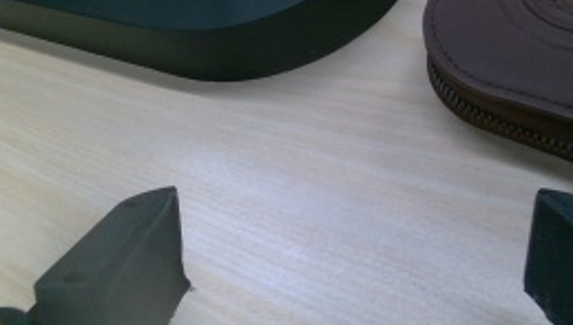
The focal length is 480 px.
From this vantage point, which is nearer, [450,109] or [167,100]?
[450,109]

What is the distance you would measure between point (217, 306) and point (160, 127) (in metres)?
0.083

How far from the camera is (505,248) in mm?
137

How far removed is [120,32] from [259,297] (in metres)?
0.125

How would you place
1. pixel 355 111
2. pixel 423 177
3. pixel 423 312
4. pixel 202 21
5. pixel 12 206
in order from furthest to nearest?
pixel 202 21
pixel 12 206
pixel 355 111
pixel 423 177
pixel 423 312

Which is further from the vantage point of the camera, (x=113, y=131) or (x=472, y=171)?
(x=113, y=131)

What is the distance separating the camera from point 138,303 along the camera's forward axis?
77 millimetres

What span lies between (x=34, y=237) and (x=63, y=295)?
14.2cm

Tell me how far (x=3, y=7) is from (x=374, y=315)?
22.8 centimetres

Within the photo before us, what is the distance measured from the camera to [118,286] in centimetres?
7.0

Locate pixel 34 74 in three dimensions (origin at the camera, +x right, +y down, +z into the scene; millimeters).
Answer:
(-123, -43, 244)

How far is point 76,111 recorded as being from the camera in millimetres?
220

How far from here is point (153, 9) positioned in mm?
242

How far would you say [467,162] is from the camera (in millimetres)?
154

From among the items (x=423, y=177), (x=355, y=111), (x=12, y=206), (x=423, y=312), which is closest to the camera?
(x=423, y=312)

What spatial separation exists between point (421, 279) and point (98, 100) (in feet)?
0.526

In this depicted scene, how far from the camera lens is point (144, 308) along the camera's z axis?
0.263 feet

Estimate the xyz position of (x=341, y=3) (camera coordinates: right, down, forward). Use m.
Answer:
(0.021, -0.059, 0.179)

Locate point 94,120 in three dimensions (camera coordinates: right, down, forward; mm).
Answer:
(-83, -18, 214)

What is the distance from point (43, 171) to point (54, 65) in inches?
2.50

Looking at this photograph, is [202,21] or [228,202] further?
[202,21]

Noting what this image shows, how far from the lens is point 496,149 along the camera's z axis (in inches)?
6.05

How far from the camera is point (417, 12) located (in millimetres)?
194
